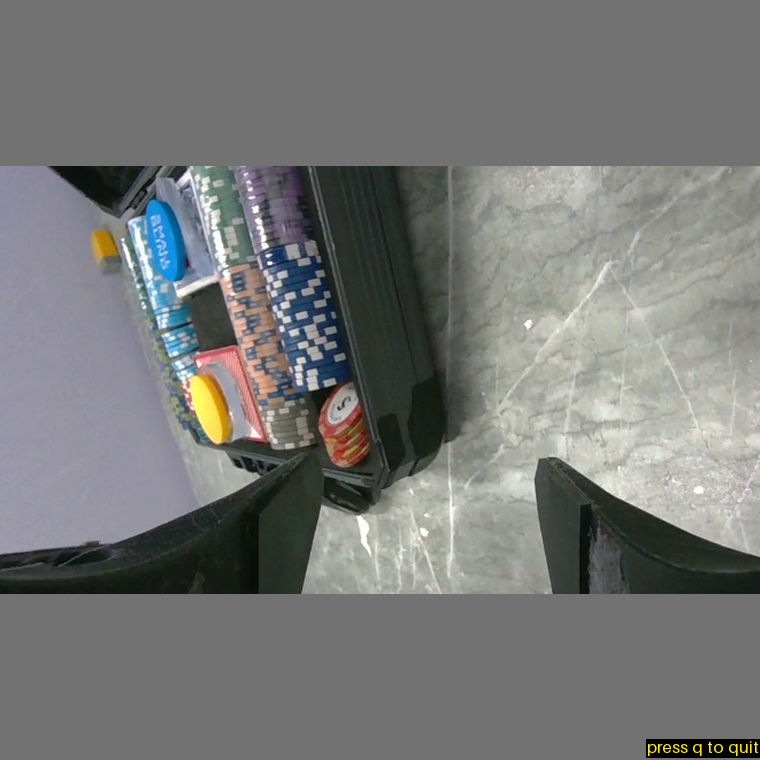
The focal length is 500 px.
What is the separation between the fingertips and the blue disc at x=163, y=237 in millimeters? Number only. 261
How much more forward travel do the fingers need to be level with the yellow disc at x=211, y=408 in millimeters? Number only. 129
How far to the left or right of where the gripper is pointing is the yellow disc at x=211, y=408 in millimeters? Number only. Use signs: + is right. -154
